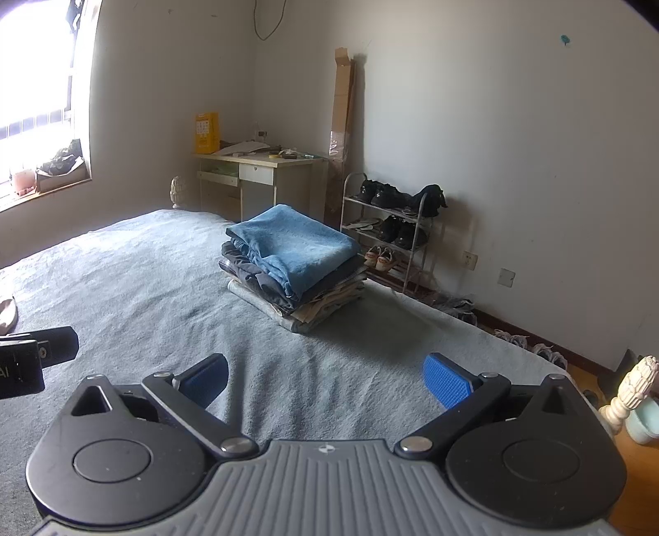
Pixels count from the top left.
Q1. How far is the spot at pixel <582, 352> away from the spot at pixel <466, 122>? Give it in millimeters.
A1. 1351 millimeters

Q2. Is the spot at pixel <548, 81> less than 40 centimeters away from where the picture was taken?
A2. No

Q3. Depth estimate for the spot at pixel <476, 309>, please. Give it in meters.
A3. 1.531 meters

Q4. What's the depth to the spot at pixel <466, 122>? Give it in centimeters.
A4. 123.3 centimeters

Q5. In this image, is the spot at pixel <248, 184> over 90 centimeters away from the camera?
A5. Yes

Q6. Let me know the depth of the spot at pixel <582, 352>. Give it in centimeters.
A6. 121.7 centimeters

